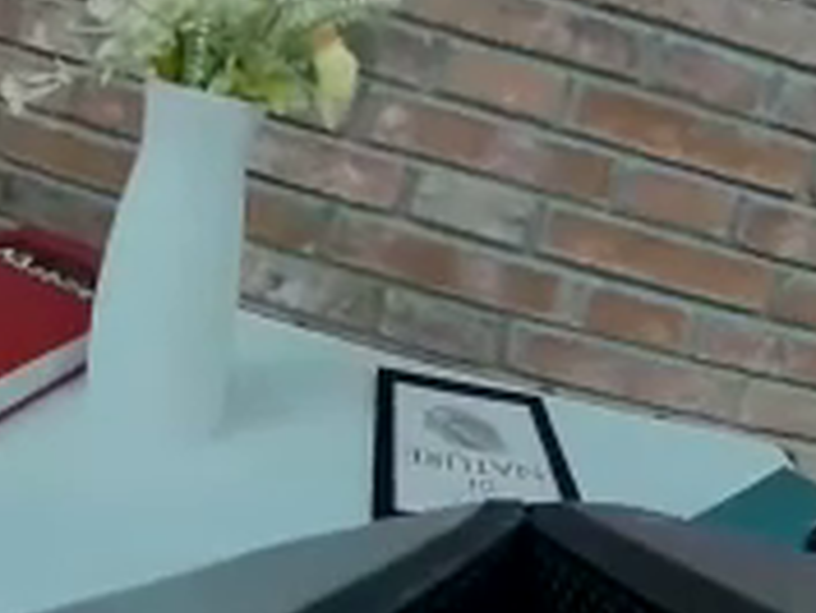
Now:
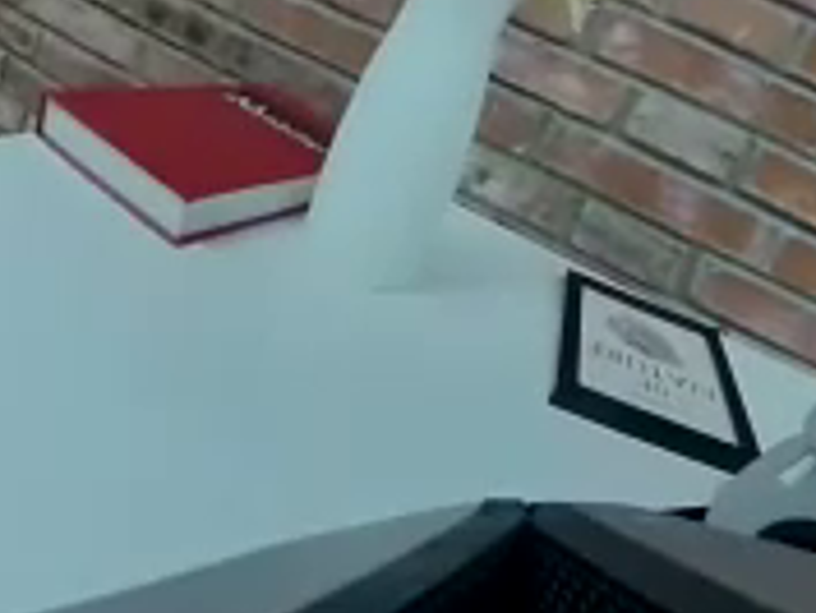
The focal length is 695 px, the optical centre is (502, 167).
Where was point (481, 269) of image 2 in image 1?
[284, 392]
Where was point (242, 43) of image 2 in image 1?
[3, 177]
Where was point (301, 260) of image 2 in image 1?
[85, 427]
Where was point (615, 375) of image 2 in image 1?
[436, 481]
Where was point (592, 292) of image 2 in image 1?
[405, 387]
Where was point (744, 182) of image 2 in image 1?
[540, 243]
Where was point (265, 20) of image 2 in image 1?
[22, 150]
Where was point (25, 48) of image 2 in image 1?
out of view
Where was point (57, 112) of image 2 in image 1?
out of view
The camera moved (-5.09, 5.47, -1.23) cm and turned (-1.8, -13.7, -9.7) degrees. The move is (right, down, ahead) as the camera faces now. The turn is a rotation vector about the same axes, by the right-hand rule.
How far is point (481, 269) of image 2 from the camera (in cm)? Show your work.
In image 1: (284, 392)
Lens distortion: too large to triangulate
Depth ≈ 57.5 cm
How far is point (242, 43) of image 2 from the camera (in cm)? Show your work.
In image 1: (3, 177)
Lens distortion: too large to triangulate
Depth ≈ 74.3 cm
